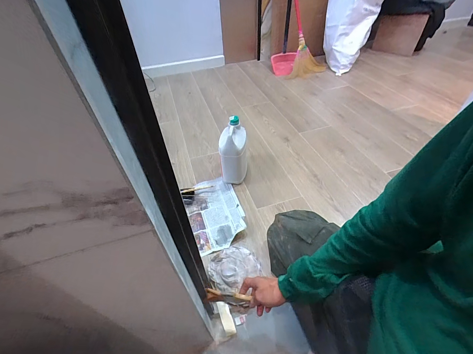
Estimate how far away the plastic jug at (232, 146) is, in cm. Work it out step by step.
Endpoints: (231, 115), (233, 184)
True size ≈ 29.7 cm
Apparent size = √((233 − 231)² + (184 − 115)²) = 69 px
Focal length ≈ 230 px
Distance from the camera = focal length × true size ÷ apparent size = 230 × 29.7 ÷ 69 = 99.0 cm
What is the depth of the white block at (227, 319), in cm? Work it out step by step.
Endpoints: (220, 301), (231, 335)
True size ≈ 10.1 cm
Apparent size = √((231 − 220)² + (335 − 301)²) = 36 px
Distance from the camera = focal length × true size ÷ apparent size = 230 × 10.1 ÷ 36 = 64.5 cm
